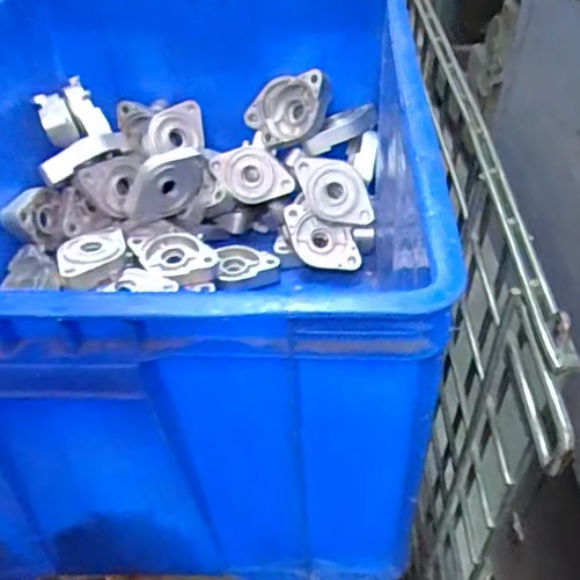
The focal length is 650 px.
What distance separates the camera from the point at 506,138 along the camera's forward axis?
1.804 ft

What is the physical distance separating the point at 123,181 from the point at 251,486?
41.3 cm

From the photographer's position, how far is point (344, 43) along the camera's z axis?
751 mm

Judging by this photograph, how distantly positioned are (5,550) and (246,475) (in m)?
0.20

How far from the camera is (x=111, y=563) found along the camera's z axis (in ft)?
1.63

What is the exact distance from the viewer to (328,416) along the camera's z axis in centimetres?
37.1

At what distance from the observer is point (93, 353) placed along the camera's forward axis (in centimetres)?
33.0

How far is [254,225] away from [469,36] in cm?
151.0

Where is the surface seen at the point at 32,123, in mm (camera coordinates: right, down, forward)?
(-261, -171, 679)

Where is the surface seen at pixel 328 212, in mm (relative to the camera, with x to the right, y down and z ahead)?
(44, -88, 728)

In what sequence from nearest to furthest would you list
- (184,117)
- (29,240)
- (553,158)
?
(553,158)
(29,240)
(184,117)

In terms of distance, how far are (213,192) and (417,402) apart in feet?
1.53

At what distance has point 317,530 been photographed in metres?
0.47

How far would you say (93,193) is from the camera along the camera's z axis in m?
0.71

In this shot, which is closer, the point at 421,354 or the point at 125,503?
the point at 421,354

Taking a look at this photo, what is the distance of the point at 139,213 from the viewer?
2.400 ft

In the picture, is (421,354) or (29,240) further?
(29,240)

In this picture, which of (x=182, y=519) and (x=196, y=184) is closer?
(x=182, y=519)

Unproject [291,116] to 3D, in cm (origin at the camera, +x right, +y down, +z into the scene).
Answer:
(0.2, -20.1, 74.2)

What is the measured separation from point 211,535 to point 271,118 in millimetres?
468

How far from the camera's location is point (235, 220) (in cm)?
78.5

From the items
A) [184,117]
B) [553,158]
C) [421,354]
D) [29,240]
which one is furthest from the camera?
[184,117]

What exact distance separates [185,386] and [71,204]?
0.43 meters
